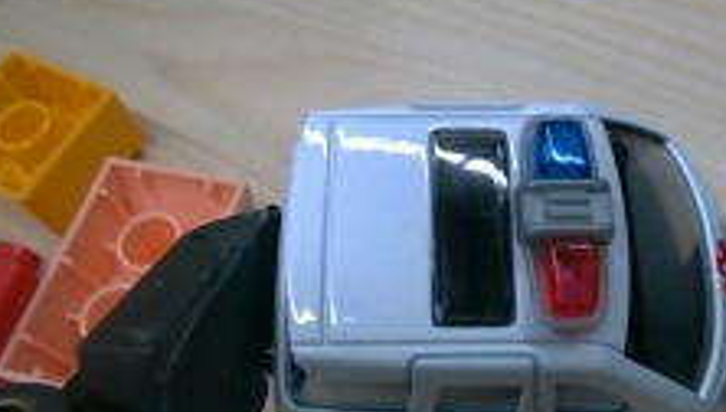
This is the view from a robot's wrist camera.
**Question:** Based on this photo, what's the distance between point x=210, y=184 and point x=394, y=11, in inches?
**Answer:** Approximately 3.2 inches

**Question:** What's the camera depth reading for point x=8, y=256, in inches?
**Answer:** Approximately 5.6 inches

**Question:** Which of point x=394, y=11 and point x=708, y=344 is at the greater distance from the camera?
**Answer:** Point x=394, y=11

